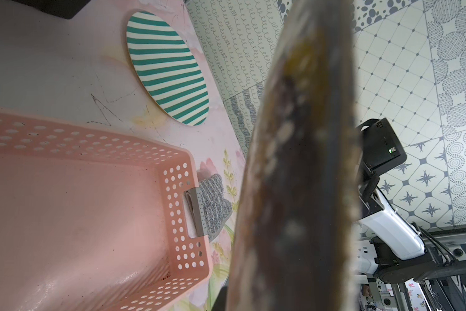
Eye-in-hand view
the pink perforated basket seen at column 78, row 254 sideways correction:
left: 8 inches
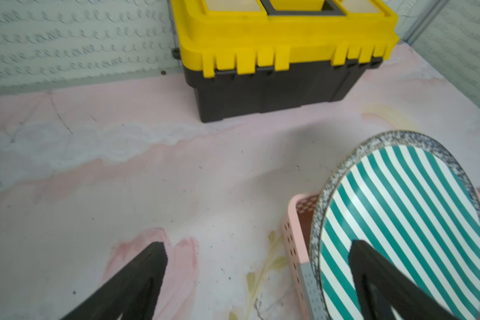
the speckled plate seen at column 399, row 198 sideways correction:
right: 7 inches
